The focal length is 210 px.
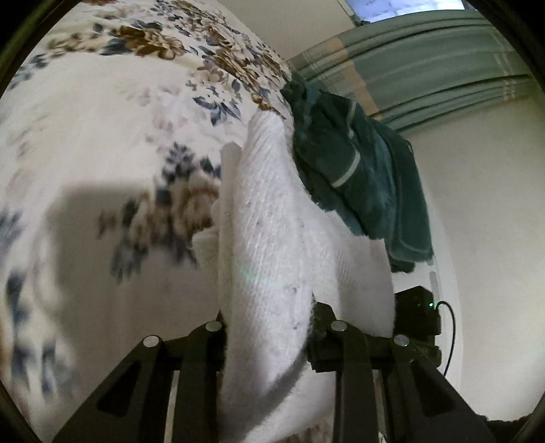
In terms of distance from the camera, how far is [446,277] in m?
0.818

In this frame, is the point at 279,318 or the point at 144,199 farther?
the point at 144,199

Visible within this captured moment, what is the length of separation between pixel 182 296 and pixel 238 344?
0.121 m

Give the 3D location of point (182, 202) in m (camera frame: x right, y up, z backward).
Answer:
(-0.091, 0.028, -0.196)

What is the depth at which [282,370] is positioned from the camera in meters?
0.067

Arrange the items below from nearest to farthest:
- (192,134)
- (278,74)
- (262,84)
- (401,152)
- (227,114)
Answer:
(192,134), (227,114), (262,84), (278,74), (401,152)

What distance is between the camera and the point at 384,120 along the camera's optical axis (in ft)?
3.690

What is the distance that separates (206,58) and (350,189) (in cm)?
46.3

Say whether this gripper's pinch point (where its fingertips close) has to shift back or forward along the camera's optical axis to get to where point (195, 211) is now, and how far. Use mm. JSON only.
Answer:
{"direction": "forward", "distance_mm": 76}

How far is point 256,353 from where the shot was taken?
65mm

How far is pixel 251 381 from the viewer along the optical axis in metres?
0.062

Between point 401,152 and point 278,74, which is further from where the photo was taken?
point 401,152

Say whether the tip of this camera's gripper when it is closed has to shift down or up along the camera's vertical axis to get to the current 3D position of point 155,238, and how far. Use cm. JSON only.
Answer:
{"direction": "up", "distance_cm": 2.8}

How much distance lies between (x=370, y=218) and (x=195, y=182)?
0.525 meters

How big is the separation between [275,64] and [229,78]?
1.564ft

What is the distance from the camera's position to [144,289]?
139 millimetres

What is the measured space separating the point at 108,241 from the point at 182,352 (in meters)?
0.116

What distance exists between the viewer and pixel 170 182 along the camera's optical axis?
0.617 ft

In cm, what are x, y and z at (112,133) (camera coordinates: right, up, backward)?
(-15.4, 9.3, -14.1)

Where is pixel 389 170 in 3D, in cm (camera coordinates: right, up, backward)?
(41.4, 21.5, -65.2)

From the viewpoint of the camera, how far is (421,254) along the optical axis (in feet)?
2.388

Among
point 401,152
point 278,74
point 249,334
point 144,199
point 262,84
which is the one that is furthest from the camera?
point 401,152

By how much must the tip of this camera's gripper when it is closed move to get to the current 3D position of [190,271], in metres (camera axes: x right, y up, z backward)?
(-0.077, -0.003, -0.050)

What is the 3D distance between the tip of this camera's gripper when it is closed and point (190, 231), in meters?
0.109

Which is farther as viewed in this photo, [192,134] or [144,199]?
[192,134]

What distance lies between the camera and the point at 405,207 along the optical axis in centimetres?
68.6

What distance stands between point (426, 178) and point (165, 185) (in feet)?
4.669
